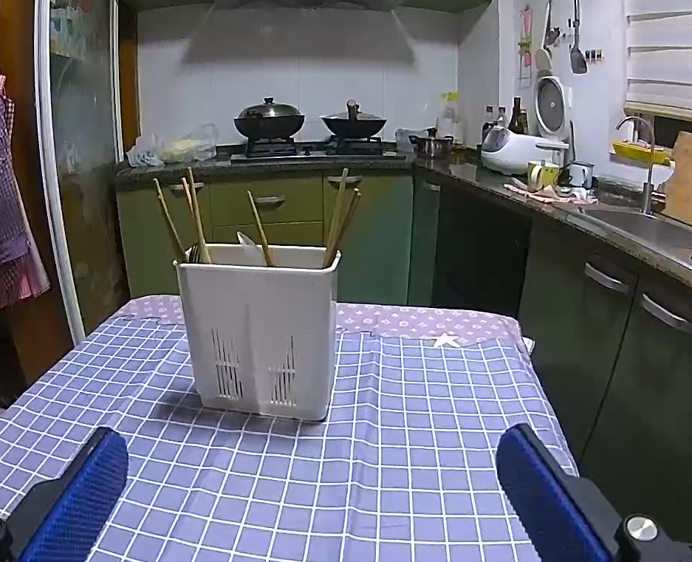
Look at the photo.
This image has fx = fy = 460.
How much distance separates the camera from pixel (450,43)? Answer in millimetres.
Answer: around 2282 mm
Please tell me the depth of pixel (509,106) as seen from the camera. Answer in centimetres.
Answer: around 199.3 cm
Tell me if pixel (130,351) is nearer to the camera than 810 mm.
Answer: yes
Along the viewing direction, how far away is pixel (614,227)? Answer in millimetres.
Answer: around 920 mm
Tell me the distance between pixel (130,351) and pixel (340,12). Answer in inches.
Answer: around 86.6 in
